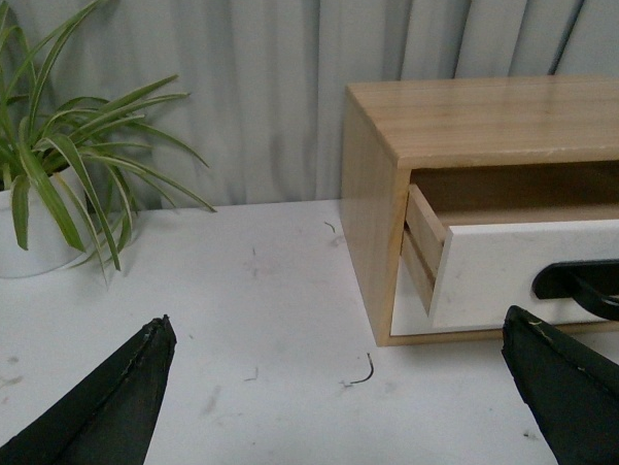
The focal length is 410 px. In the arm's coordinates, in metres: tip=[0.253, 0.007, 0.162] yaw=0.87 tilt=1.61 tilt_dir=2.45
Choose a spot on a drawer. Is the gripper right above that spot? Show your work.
Drawer: pixel (521, 270)
Where the gripper would land: below the image
Offset right in the image: about 0.142 m
Offset up in the image: about 0.138 m
Image right, in the arm's axes = (cos(yaw), sin(yaw)) = (cos(0.87), sin(0.87)) = (0.645, 0.764)
Image up, in the arm's axes = (-sin(yaw), cos(yaw)) = (-0.764, 0.645)
Move = offset right * image right + offset up * image up = 0.142 * (0.645, 0.764) + 0.138 * (-0.764, 0.645) = (-0.014, 0.197) m
Target = tip + move = (0.253, 0.007) + (-0.014, 0.197) = (0.239, 0.204) m
Length of the move = sqrt((-0.014)^2 + 0.197^2) = 0.197 m
Lined up (within 0.02 m)? 0.197 >= 0.02, so no
